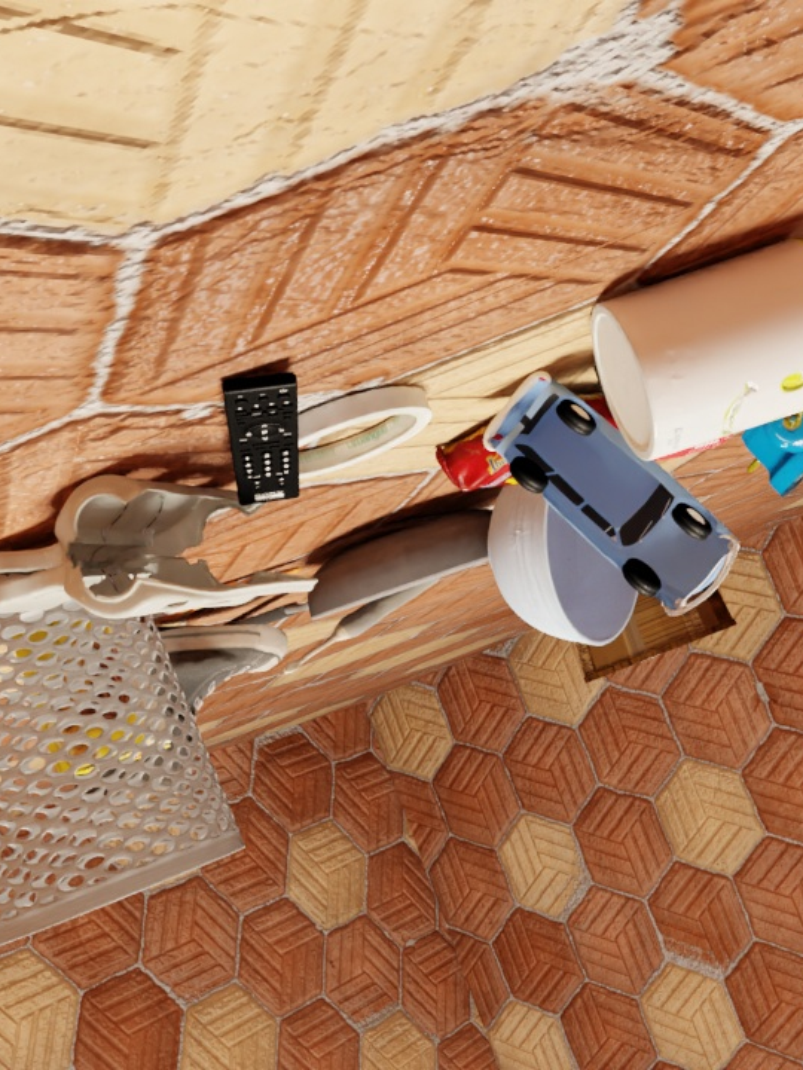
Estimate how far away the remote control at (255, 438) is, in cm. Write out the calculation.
Edge pixels: (256, 374), (272, 501)
Actual size across the line of sight ≈ 5.8 cm
Apparent size = √((272 − 256)² + (501 − 374)²) = 128 px
Focal length ≈ 1360 px
Depth = focal length × actual size ÷ apparent size = 1360 × 5.8 ÷ 128 = 61.6 cm
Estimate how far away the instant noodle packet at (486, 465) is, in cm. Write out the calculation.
Edge pixels: (444, 474), (611, 414)
Actual size across the line of sight ≈ 11.2 cm
Apparent size = √((611 − 444)² + (474 − 414)²) = 177 px
Depth = focal length × actual size ÷ apparent size = 1360 × 11.2 ÷ 177 = 86.1 cm
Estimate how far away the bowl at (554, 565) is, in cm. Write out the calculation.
Edge pixels: (493, 506), (622, 631)
Actual size across the line of sight ≈ 13.2 cm
Apparent size = √((622 − 493)² + (631 − 506)²) = 180 px
Depth = focal length × actual size ÷ apparent size = 1360 × 13.2 ÷ 180 = 99.7 cm
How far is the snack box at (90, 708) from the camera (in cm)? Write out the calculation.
Edge pixels: (78, 611), (79, 779)
Actual size across the line of sight ≈ 10.9 cm
Apparent size = √((79 − 78)² + (779 − 611)²) = 168 px
Depth = focal length × actual size ÷ apparent size = 1360 × 10.9 ÷ 168 = 88.2 cm
